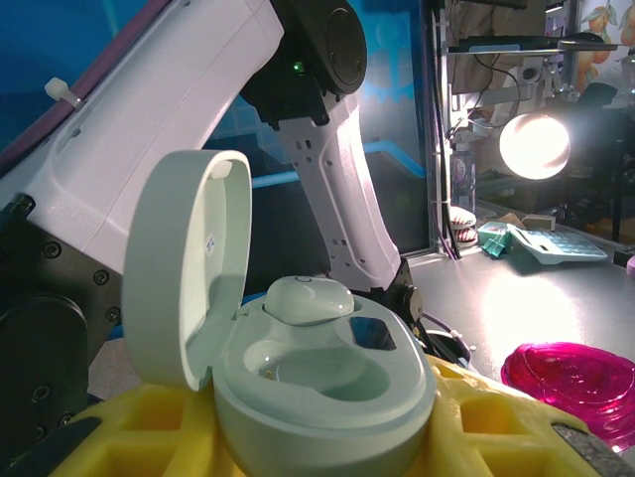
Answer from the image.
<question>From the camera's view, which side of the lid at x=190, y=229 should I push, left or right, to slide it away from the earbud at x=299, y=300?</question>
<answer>Right</answer>
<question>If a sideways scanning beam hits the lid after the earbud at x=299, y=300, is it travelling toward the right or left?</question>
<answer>Left</answer>
